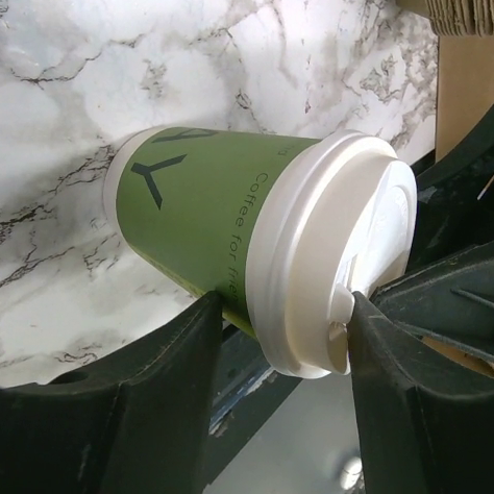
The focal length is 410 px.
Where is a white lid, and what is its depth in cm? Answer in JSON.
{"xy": [334, 229], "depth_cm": 12.0}
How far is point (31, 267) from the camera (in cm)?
16.4
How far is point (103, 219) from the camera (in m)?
0.185
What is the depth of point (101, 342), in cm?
20.4
